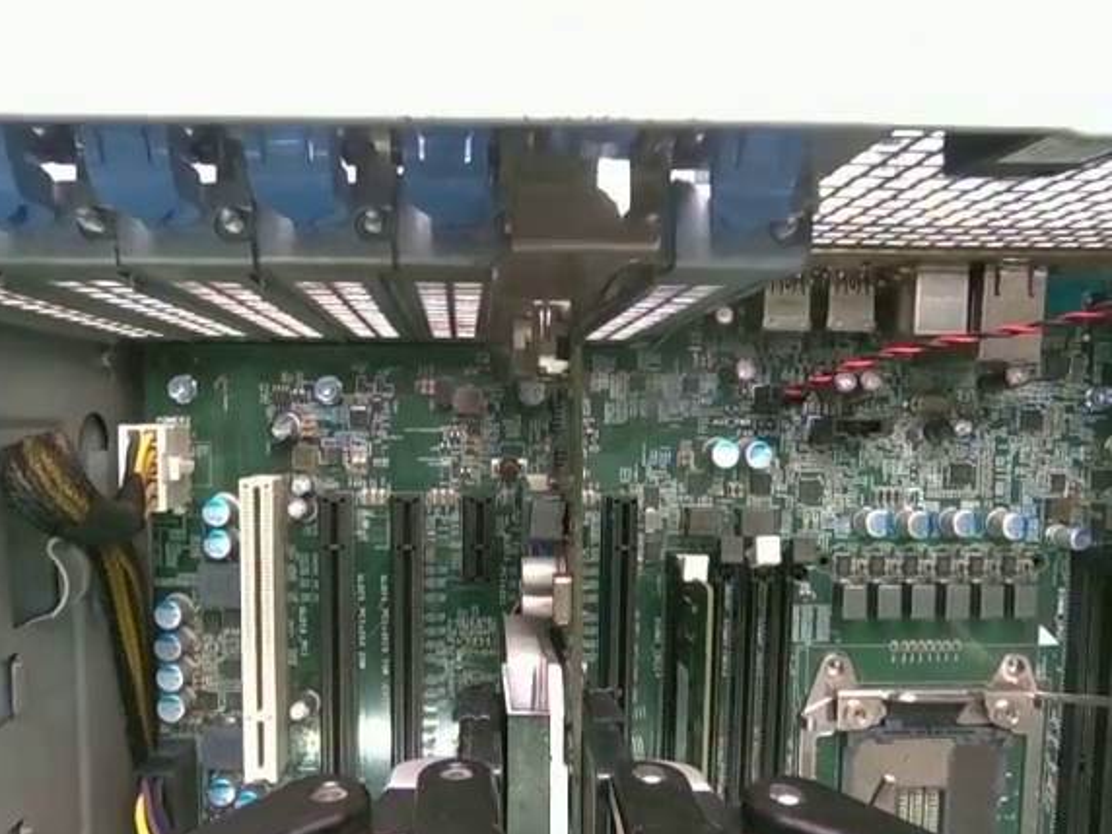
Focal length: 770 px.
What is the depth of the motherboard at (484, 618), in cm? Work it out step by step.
True span: about 27.3 cm
Endpoints: (154, 648), (1070, 565)
Apparent span = sqrt((1070 - 154)^2 + (648 - 565)^2) = 920 px
Distance from the camera = focal length * true span / apparent span = 770 * 27.3 / 920 = 22.8 cm
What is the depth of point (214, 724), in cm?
22.3
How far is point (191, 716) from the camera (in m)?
0.22
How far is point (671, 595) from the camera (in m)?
0.22
